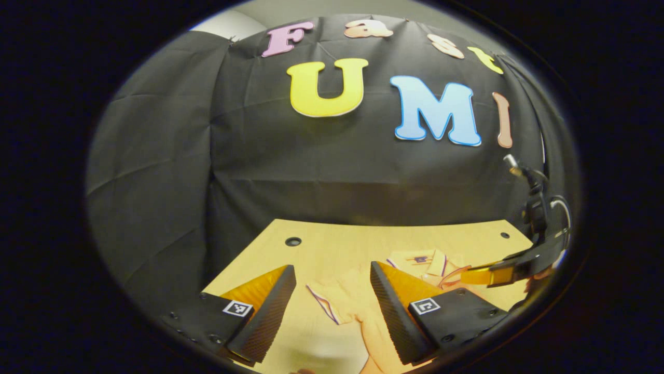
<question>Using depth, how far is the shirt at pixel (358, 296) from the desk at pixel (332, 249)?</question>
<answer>roughly 221 mm</answer>
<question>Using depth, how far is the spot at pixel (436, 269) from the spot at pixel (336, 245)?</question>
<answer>roughly 338 mm</answer>
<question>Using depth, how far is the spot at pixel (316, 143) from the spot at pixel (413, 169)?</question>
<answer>roughly 428 mm</answer>
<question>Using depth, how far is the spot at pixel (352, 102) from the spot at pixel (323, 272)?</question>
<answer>roughly 750 mm</answer>
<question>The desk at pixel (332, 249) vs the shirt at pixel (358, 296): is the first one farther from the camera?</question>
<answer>yes</answer>
